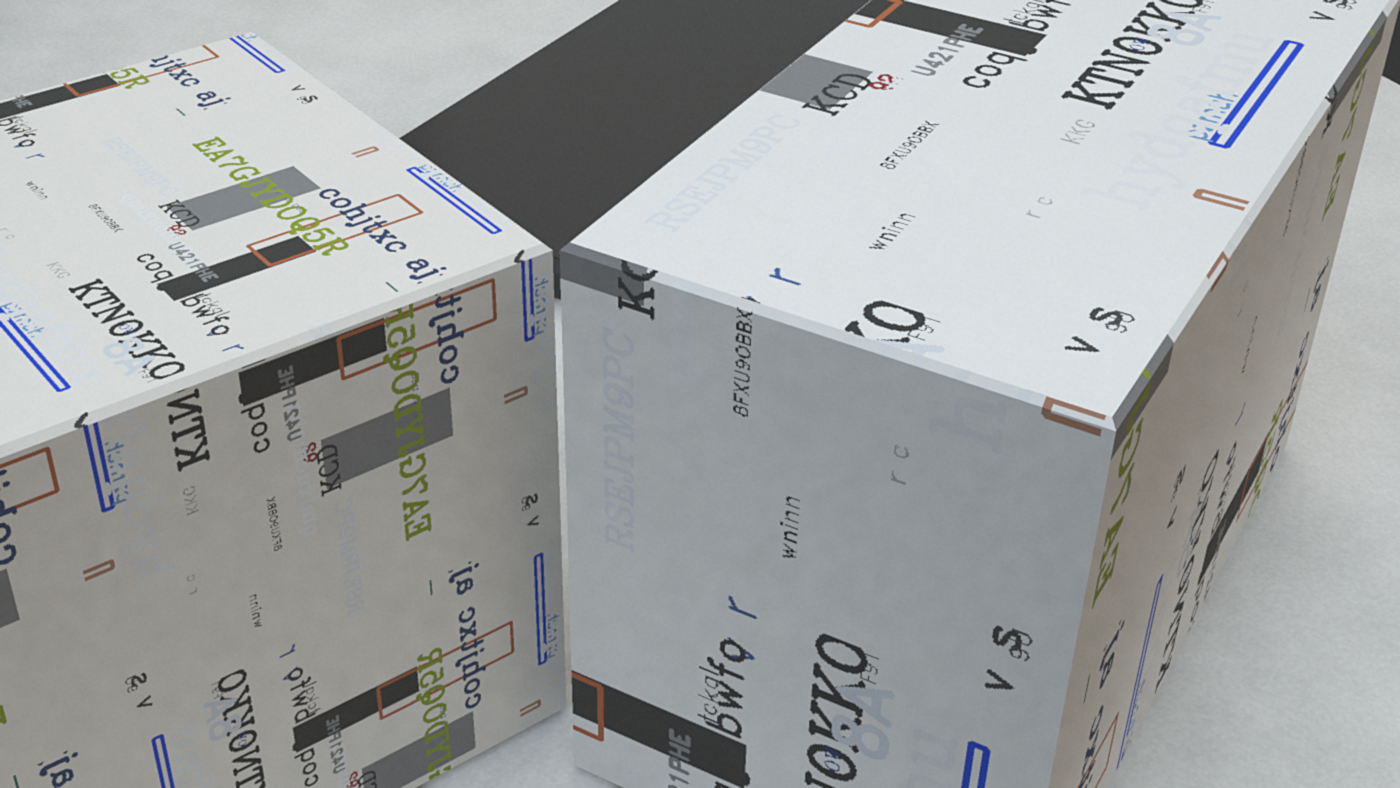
The surface at 151,493 and the surface at 622,527 are 5.3 centimetres apart.
The surface at 318,44 has a depth from the camera of 41.2 centimetres.
The distance from the camera to the surface at 752,553 is 20.1 centimetres.
Measured from the camera, the surface at 112,471 is 18.1 centimetres away.
Relative to the camera, the surface at 84,771 sits at a depth of 19.7 centimetres.
From where the picture was taken, the surface at 622,527 is about 20.9 centimetres away.
Between the surface at 84,771 and the surface at 498,268, the distance is 7.0 centimetres.
The range from the camera to the surface at 151,493 is 18.5 centimetres.
